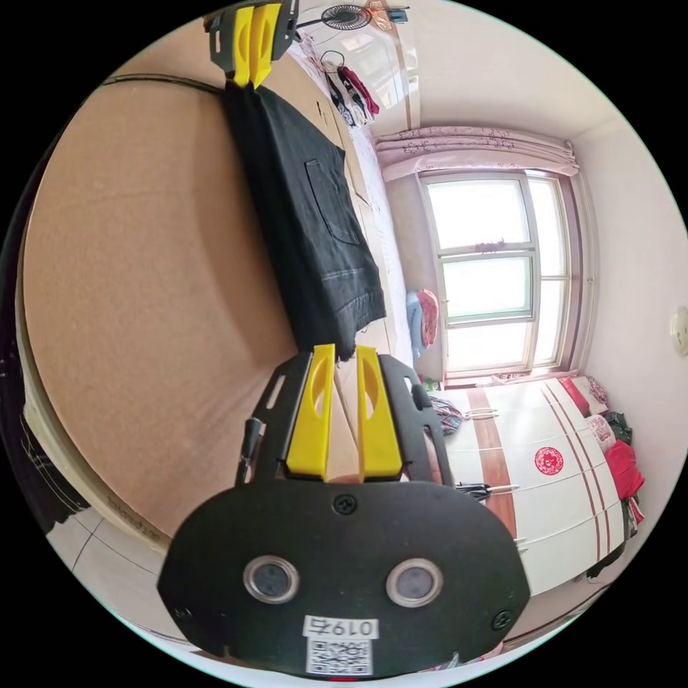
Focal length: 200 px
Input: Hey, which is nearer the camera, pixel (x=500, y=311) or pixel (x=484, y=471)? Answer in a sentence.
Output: Pixel (x=484, y=471) is nearer the lens.
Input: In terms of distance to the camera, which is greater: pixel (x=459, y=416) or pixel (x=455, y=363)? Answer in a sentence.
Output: Pixel (x=455, y=363) is deeper.
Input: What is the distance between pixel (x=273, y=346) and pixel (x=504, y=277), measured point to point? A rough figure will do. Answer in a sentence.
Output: I'd say 523 centimeters.
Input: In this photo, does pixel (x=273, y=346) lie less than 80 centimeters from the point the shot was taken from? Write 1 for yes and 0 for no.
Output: 1
